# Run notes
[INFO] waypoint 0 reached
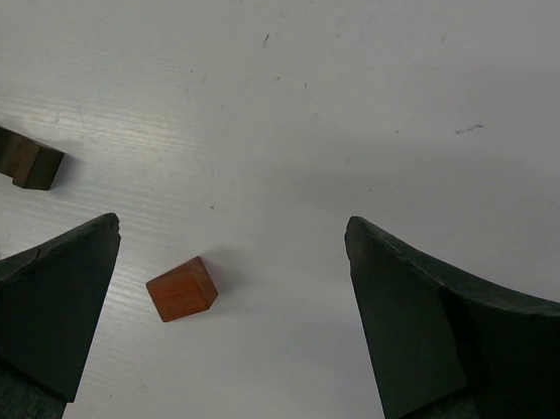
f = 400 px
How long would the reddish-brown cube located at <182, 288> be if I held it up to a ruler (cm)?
4.2 cm

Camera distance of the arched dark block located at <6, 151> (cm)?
26.7 cm

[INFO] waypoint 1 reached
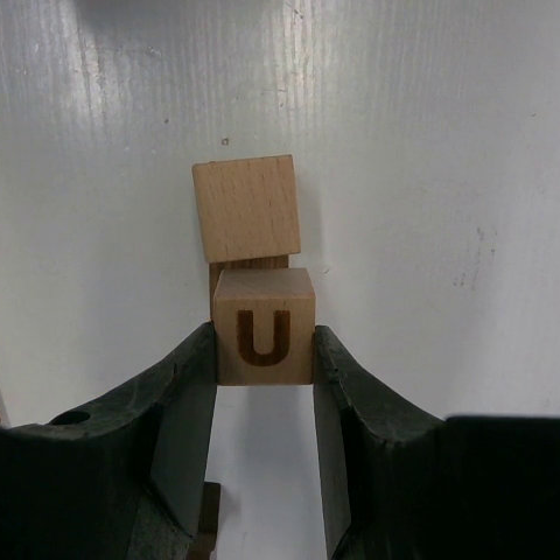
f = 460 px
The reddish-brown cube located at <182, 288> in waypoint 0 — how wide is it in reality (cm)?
2.9 cm

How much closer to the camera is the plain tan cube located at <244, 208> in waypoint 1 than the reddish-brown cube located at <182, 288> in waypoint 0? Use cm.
10.2 cm

